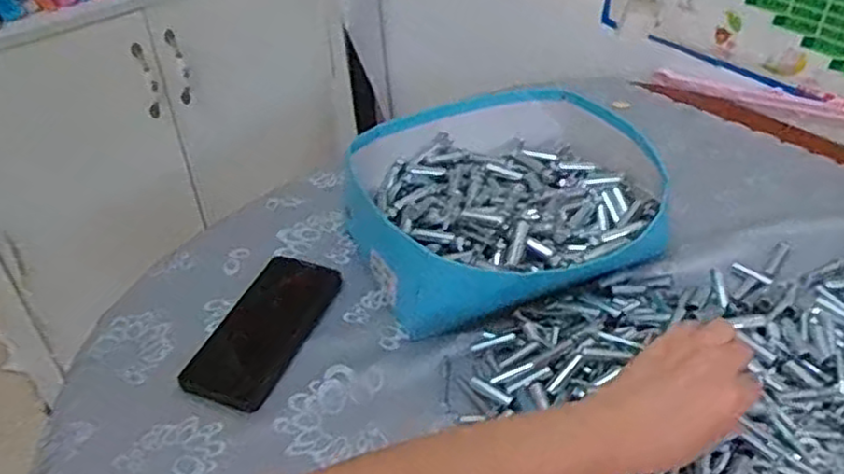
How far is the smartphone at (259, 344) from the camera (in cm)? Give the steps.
Opposite edges: (319, 265), (209, 400)
True size across the view ≈ 15.8 cm
Size in pixels = √((319 − 209)² + (400 − 265)²) = 174 px
Focal length ≈ 700 px
Distance = focal length × true size ÷ size in pixels = 700 × 15.8 ÷ 174 = 63.6 cm
